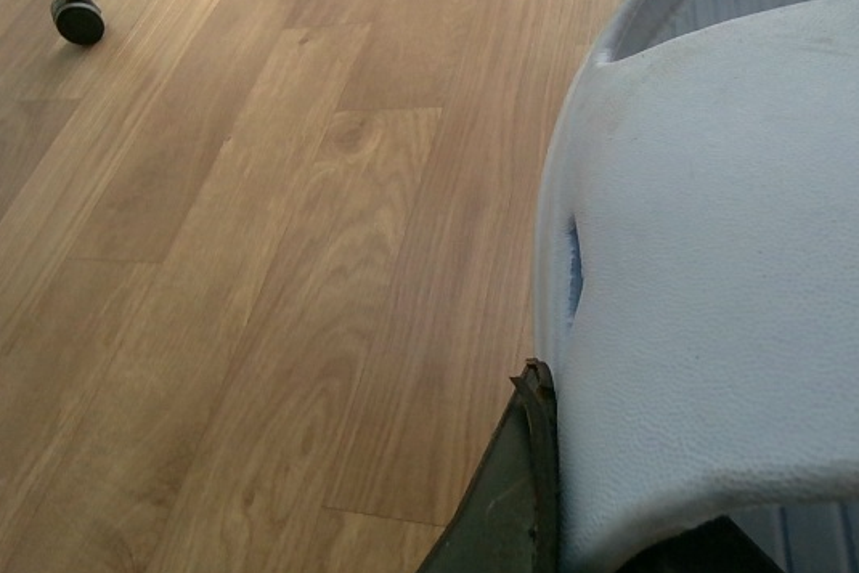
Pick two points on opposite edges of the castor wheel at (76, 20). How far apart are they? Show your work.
Real span ≈ 5.8 cm
Edge pixels: (56, 28), (100, 12)
Span in pixels = √((100 - 56)² + (28 - 12)²) = 47 px
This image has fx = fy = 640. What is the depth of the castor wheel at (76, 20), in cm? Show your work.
Distance from the camera = focal length · real span / span in pixels = 640 · 5.8 / 47 = 79.0 cm
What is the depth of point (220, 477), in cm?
45.8
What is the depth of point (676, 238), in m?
0.07
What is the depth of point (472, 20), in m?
0.65
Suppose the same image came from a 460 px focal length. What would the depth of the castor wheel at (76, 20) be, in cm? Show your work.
Distance from the camera = focal length · real span / span in pixels = 460 · 5.8 / 47 = 56.8 cm
